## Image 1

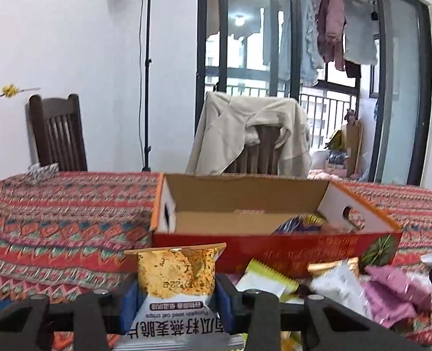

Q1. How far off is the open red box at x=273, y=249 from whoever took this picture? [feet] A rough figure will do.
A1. 1 foot

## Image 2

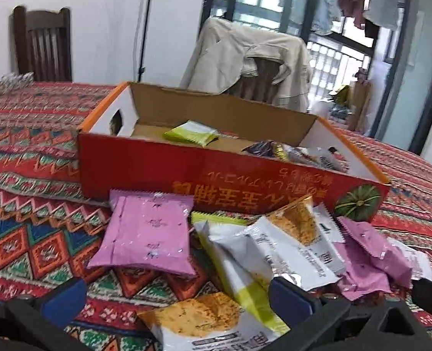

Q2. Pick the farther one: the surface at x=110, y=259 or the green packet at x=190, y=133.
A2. the green packet at x=190, y=133

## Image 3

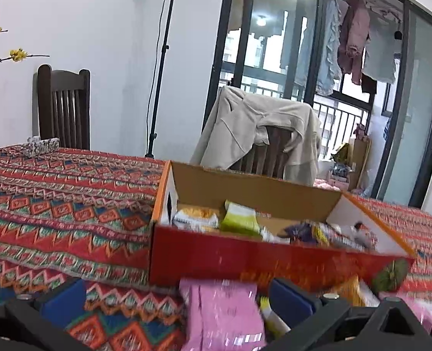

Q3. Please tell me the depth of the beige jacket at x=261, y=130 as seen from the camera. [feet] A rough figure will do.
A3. 4 feet

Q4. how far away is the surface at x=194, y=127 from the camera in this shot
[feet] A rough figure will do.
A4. 6 feet

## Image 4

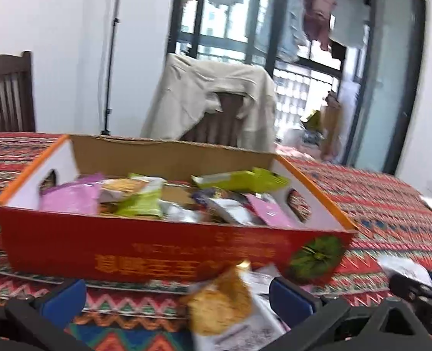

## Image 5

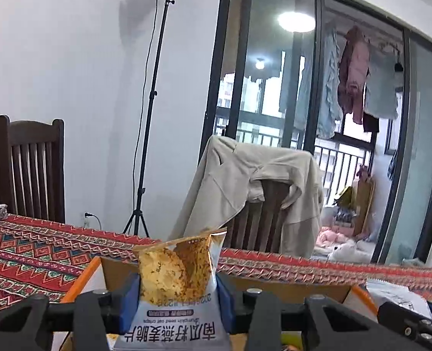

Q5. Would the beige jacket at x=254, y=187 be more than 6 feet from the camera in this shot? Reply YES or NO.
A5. NO

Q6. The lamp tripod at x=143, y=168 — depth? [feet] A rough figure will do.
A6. 5 feet

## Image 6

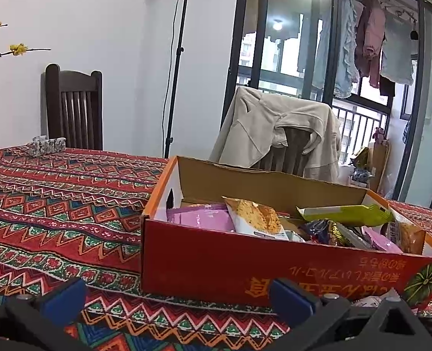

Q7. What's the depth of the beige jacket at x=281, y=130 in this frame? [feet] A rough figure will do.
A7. 4 feet

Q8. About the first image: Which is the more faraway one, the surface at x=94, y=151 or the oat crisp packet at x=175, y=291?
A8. the surface at x=94, y=151

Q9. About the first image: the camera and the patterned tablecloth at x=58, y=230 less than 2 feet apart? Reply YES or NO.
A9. YES

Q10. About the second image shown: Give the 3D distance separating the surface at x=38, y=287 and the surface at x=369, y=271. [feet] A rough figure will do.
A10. 1 foot

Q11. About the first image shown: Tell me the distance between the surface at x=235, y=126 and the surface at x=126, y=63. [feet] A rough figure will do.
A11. 3 feet

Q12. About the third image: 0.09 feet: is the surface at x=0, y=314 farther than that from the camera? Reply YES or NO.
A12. YES

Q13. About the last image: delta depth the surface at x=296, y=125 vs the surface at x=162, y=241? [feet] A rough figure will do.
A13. 3 feet

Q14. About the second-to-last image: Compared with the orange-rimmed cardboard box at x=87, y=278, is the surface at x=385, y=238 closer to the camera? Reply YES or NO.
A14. NO

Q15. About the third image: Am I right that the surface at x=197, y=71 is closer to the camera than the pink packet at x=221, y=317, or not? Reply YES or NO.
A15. NO

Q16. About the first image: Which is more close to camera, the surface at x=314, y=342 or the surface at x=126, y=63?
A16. the surface at x=314, y=342

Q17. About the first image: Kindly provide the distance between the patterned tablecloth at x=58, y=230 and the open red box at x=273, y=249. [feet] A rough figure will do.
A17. 1 foot

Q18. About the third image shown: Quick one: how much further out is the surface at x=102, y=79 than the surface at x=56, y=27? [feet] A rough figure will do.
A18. 2 feet

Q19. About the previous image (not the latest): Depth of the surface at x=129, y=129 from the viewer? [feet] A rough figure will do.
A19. 6 feet

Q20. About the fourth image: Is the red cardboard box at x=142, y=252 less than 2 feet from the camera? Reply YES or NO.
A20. YES

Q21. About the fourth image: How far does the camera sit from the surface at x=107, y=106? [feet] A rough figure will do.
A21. 5 feet

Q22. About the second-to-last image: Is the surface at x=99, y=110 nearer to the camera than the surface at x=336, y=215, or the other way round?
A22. the surface at x=99, y=110

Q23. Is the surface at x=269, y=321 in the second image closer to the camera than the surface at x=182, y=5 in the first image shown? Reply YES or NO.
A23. YES

